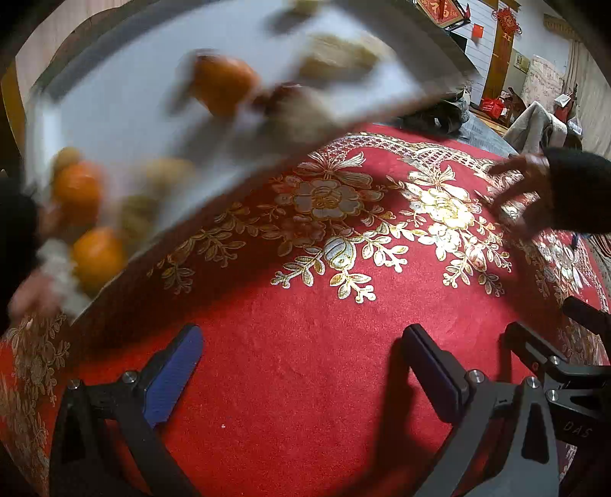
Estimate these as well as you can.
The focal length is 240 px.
What depth would a depth sensor at the camera report for the spot at pixel (x=362, y=229) in centimetres? Number only. Answer: 15.4
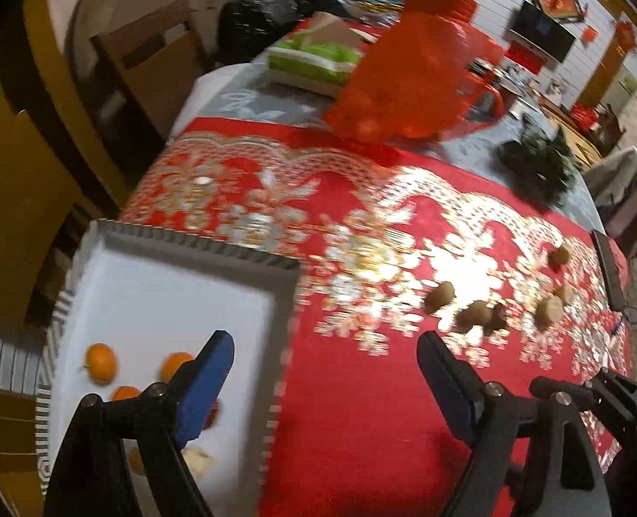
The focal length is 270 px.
What depth would a depth sensor at the camera report for the spot at pixel (x=276, y=443) in centimetres? Number only. Answer: 16.3
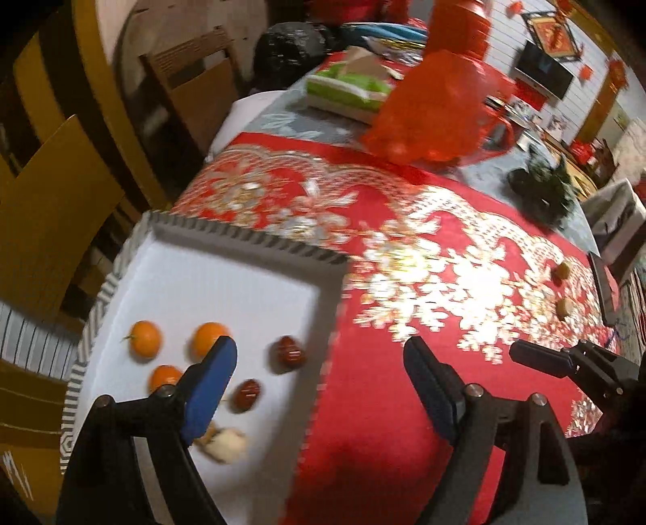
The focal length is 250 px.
What depth would a depth sensor at the camera report for the spot at pixel (x=332, y=331) in centimetres? Number only. Answer: 17.3
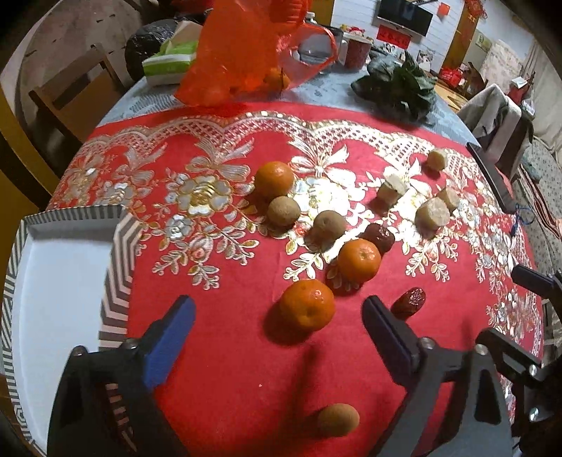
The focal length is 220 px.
What depth would a depth sensor at the camera report for the spot at pixel (x=243, y=65) in centimetres? Number only. Answer: 20.0
